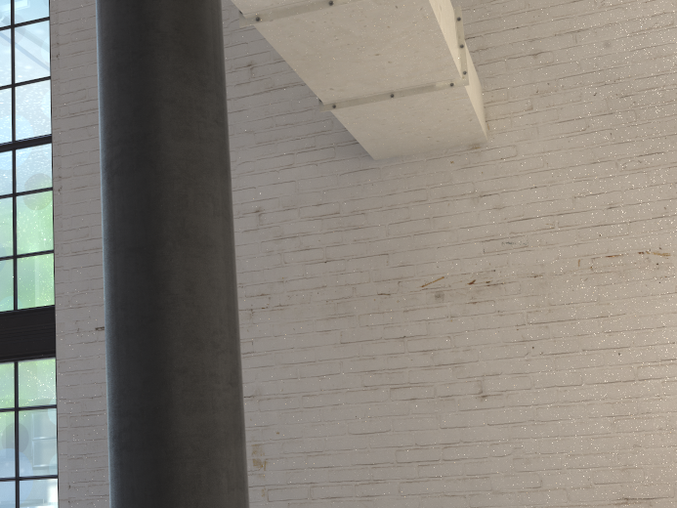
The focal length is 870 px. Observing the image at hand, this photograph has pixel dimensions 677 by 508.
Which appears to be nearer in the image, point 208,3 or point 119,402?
point 119,402

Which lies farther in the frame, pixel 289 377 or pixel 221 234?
pixel 289 377

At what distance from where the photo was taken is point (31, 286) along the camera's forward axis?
542 centimetres

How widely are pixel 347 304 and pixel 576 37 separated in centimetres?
176

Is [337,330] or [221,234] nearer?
[221,234]

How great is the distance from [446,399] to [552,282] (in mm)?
762

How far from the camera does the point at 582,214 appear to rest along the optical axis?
4.21 m

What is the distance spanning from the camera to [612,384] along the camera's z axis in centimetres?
404

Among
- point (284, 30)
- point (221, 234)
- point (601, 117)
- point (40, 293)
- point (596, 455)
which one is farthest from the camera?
point (40, 293)

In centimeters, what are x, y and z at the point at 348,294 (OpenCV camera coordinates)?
(5, 21, 448)

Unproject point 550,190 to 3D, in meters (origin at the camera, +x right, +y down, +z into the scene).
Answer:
(1.04, -0.31, 4.27)

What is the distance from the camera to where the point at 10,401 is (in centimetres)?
532

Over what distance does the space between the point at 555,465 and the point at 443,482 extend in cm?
54

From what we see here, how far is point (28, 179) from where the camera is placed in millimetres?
5555

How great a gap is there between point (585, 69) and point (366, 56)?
155 centimetres

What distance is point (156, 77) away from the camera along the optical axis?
11.1 ft

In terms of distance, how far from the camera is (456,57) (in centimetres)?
348

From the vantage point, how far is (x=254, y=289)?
4634 mm

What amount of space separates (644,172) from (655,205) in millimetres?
171

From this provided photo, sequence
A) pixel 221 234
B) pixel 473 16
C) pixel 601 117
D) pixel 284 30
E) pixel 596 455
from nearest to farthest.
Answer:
pixel 284 30 < pixel 221 234 < pixel 596 455 < pixel 601 117 < pixel 473 16

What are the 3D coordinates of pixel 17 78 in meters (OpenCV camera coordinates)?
(-2.12, -1.16, 5.72)

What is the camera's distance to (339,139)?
4640 millimetres

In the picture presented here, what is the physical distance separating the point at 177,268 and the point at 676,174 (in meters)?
2.41
